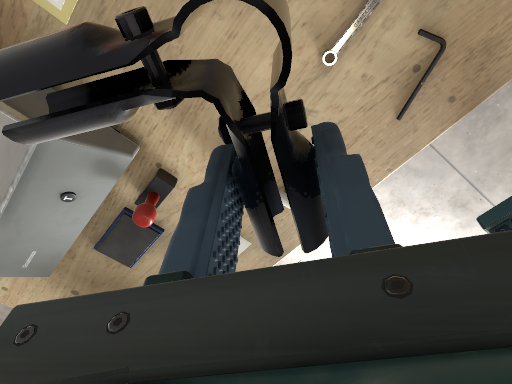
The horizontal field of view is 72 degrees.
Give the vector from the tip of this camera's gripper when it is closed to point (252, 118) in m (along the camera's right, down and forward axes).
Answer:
(-0.010, -0.009, -0.029)

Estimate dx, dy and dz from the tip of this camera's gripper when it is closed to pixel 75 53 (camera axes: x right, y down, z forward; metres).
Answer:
(-0.061, -0.024, -0.050)

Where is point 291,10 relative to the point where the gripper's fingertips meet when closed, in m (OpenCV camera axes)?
(0.028, -0.171, 0.214)

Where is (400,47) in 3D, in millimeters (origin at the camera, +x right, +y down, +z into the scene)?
(155, -155, 381)

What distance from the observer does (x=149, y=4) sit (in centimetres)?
36.9

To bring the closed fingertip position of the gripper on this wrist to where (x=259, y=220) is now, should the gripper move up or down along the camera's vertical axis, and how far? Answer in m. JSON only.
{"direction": "down", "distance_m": 0.027}

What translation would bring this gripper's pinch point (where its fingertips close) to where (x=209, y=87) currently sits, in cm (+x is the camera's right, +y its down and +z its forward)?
(-2.3, -1.6, -4.4)

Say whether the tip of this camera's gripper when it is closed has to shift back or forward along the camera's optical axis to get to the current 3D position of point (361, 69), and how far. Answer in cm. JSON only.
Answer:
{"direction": "forward", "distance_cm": 24.4}

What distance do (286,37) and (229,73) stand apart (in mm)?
39

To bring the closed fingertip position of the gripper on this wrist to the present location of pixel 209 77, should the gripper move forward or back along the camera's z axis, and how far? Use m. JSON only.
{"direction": "back", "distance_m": 0.039}

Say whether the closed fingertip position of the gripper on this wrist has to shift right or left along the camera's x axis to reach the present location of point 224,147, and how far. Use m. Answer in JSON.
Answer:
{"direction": "left", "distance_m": 0.022}

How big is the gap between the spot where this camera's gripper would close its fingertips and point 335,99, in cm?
29.4

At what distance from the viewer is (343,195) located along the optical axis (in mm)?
99

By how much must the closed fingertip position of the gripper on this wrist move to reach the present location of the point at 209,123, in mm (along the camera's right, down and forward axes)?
(-67, -70, 292)

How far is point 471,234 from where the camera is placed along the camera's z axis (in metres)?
1.687

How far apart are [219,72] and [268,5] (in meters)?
0.039

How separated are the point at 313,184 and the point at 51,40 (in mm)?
95

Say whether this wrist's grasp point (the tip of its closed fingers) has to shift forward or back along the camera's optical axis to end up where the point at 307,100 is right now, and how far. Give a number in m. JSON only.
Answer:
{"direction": "forward", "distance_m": 0.268}

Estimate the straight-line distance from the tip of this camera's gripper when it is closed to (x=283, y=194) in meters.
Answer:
0.337

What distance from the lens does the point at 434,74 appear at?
0.395 metres
